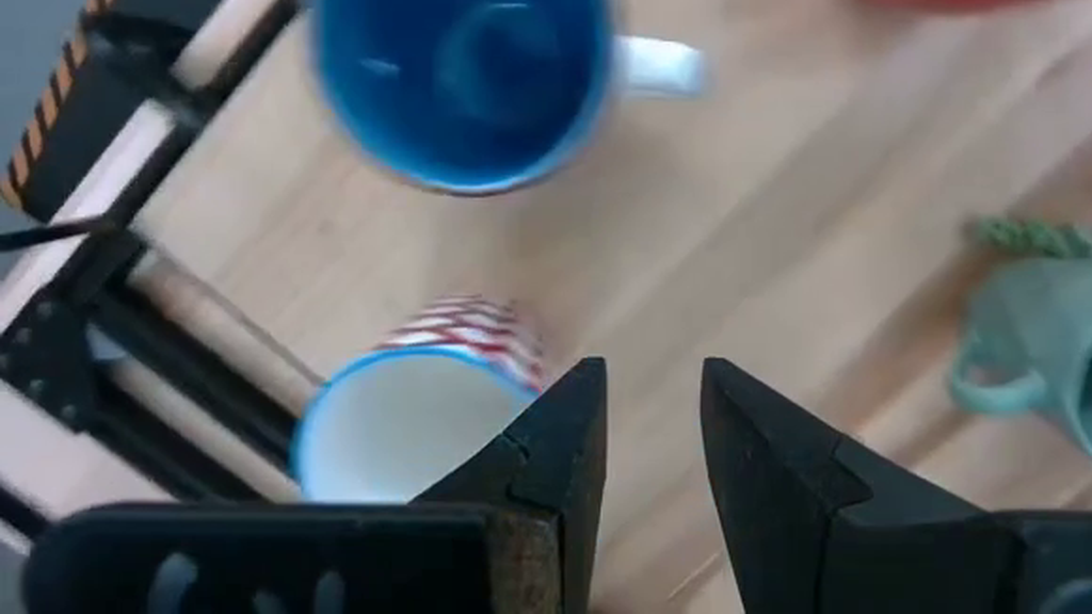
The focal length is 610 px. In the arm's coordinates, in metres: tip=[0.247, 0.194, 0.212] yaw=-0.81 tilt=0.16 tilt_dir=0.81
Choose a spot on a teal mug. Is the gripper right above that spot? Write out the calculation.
Teal mug: at (1081, 353)
Where the gripper would land: (632, 248)
Gap right in the image ≈ 0.181 m
Gap up in the image ≈ -0.036 m
Image right, in the arm's axes = (cos(yaw), sin(yaw)) = (cos(-0.81), sin(-0.81)) = (0.689, -0.724)
Image up, in the arm's axes = (-sin(yaw), cos(yaw)) = (0.724, 0.689)
Move = gap right × image right + gap up × image up = 0.181 × (0.689, -0.724) + (-0.036) × (0.724, 0.689) = (0.099, -0.156) m
Target = tip + move = (0.247, 0.194) + (0.099, -0.156) = (0.346, 0.038) m
Distance to move = √(0.099² + (-0.156)²) = 0.185 m
Lined up (within 0.02 m)? 0.185 ≥ 0.02, so no
